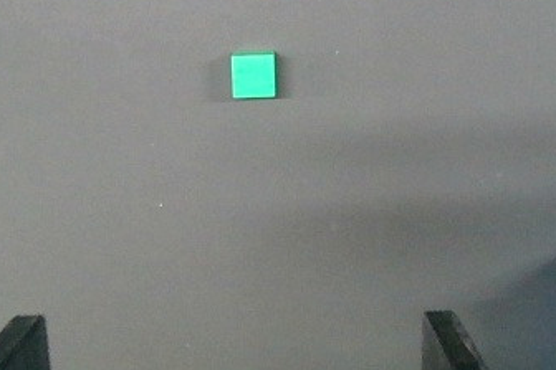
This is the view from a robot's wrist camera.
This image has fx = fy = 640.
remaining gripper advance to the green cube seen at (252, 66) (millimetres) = 374
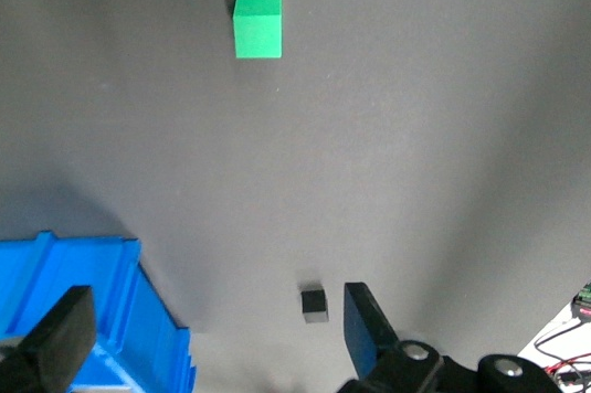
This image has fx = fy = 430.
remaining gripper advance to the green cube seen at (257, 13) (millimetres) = 160
